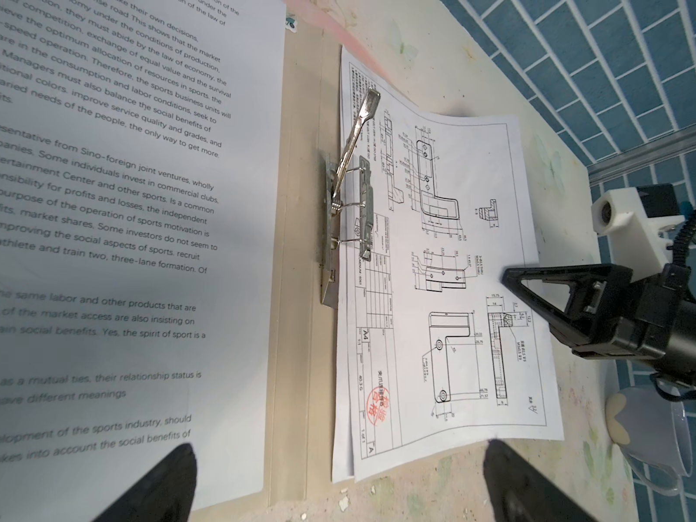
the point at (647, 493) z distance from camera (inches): 21.1
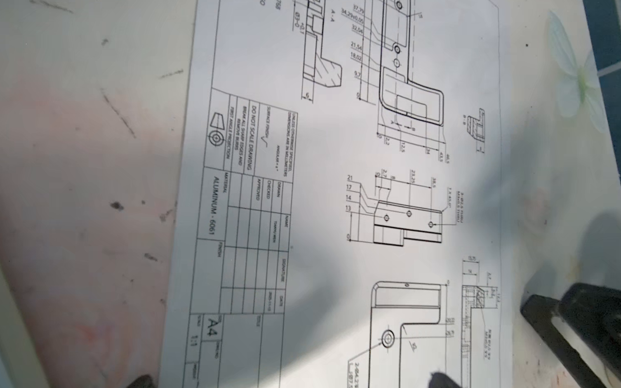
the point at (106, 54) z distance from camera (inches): 3.8
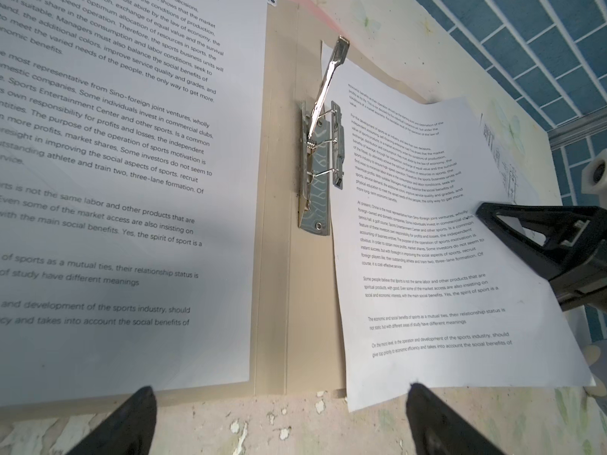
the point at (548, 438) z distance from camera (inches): 14.0
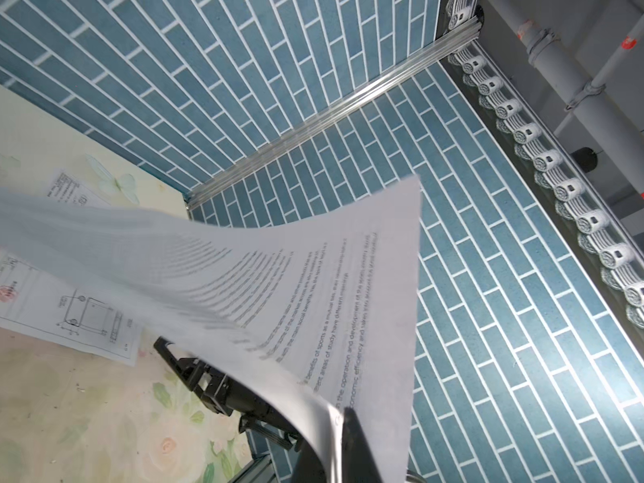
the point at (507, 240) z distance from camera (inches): 24.9
